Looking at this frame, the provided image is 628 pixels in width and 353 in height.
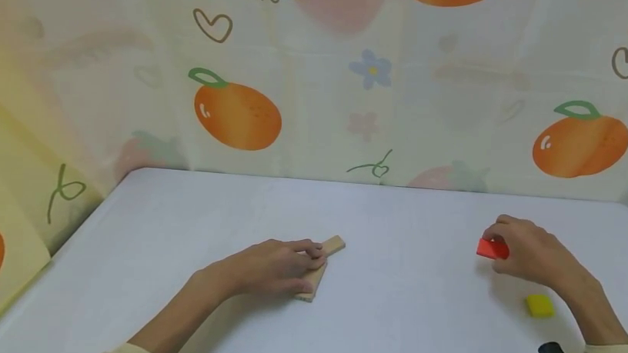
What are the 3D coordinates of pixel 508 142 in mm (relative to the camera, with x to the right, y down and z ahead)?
(348, -67, 620)

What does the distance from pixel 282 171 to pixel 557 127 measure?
52.3cm

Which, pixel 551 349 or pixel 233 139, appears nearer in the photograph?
pixel 551 349

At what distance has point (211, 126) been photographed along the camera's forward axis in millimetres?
719

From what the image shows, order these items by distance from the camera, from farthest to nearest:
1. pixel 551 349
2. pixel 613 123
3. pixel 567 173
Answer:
pixel 567 173 → pixel 613 123 → pixel 551 349

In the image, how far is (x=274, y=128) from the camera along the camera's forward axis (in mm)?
688

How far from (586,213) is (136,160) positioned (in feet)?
2.907

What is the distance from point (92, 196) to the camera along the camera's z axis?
746mm

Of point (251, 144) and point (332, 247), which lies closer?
point (332, 247)

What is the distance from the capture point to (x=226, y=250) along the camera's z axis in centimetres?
63.8

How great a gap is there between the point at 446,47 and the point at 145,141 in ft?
1.936

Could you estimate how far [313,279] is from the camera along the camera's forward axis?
579mm

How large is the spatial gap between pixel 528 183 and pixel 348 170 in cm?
36.0

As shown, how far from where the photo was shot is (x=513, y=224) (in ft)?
1.521

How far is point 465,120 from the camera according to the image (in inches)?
23.37

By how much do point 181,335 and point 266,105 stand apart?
384mm

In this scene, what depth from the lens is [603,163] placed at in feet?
1.936

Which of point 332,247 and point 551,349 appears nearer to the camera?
point 551,349

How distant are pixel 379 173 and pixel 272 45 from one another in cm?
32.8

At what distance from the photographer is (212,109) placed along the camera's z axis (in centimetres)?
68.5

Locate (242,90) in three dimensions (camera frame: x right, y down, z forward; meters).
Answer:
(-0.118, -0.159, 0.636)

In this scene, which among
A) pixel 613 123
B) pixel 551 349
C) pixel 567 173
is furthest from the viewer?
pixel 567 173

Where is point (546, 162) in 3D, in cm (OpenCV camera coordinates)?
(43.0, -2.7, 63.2)
